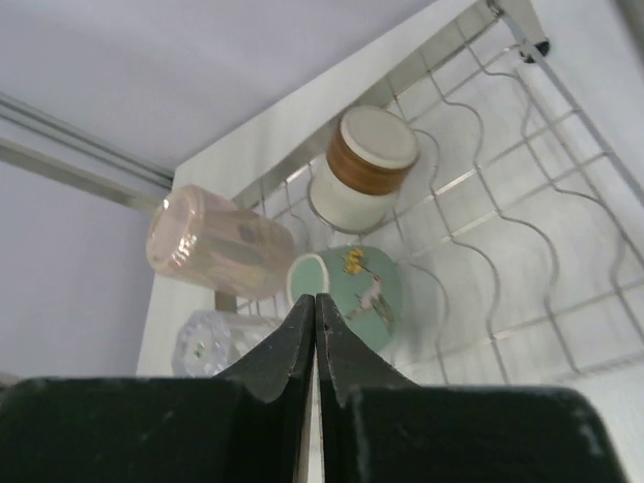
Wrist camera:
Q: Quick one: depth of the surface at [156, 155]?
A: I'd say 30.9 inches.
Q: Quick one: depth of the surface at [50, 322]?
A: I'd say 25.1 inches.
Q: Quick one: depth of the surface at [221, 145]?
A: I'd say 28.3 inches.
